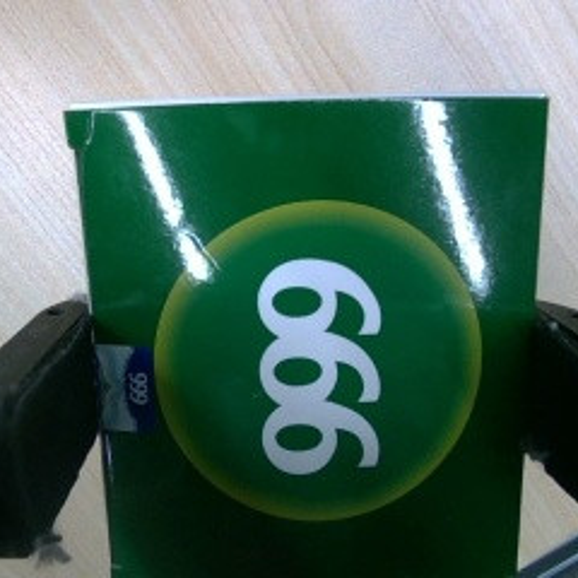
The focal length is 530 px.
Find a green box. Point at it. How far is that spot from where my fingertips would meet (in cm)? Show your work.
Where the fingertips would meet: pixel (300, 319), depth ≈ 11.2 cm
Green box: pixel (311, 229), depth ≈ 8.0 cm
Forward = object depth − fingertip depth = 8.0 − 11.2 = -3.2 cm
Right of the fingertips ≈ -0.1 cm
Down from the fingertips ≈ -1.5 cm
Distance = √(forward² + right² + down²) = √((-3.2)² + (-0.1)² + (-1.5)²) = 3.5 cm
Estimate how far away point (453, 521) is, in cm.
8.7
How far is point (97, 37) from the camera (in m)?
0.148
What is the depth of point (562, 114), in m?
0.154
